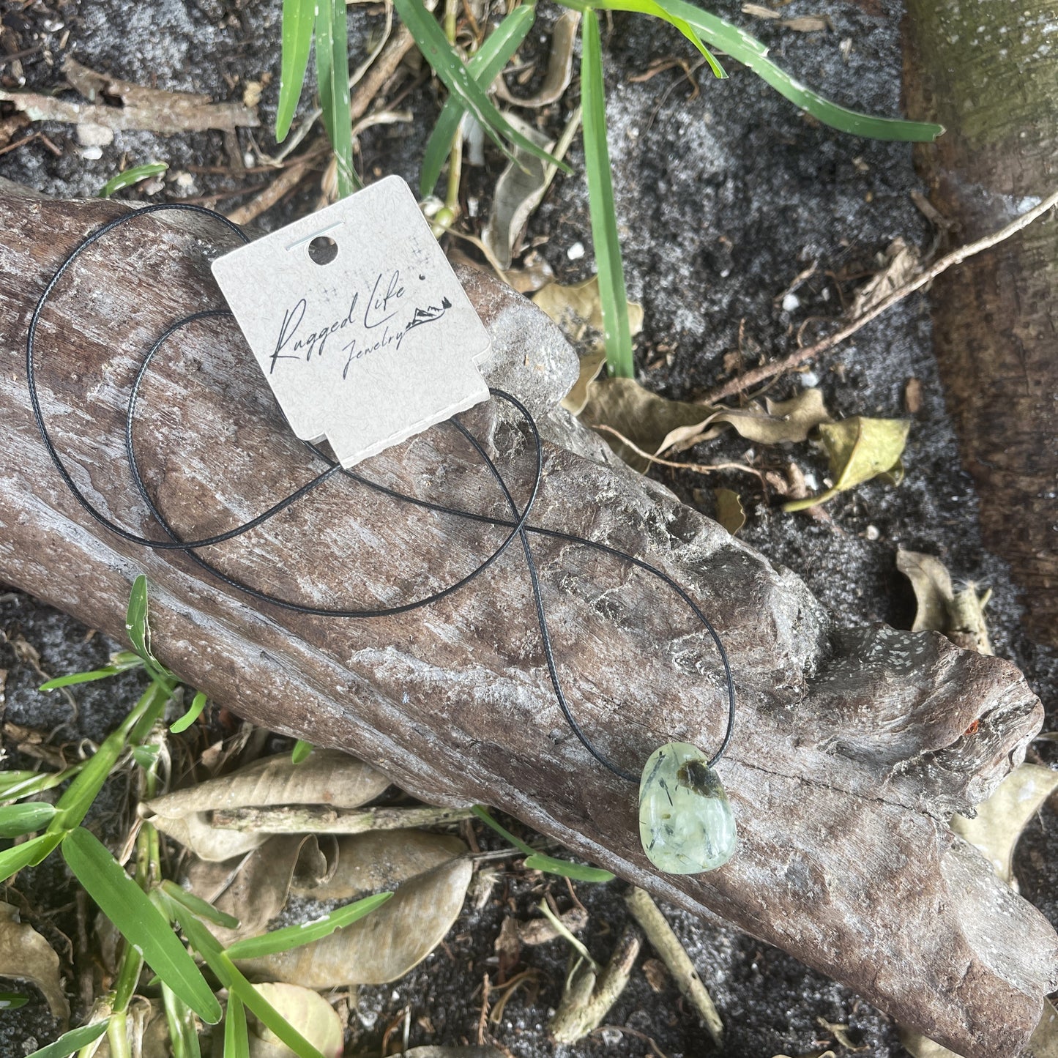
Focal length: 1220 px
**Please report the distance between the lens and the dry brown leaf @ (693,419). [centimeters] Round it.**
The camera is 36 centimeters from the dry brown leaf @ (693,419).

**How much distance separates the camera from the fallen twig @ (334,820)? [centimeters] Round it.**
34 centimeters from the camera.

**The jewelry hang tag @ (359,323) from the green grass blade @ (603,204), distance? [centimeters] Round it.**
It comes to 10 centimeters.

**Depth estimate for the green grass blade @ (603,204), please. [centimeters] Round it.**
The green grass blade @ (603,204) sits about 35 centimeters away.

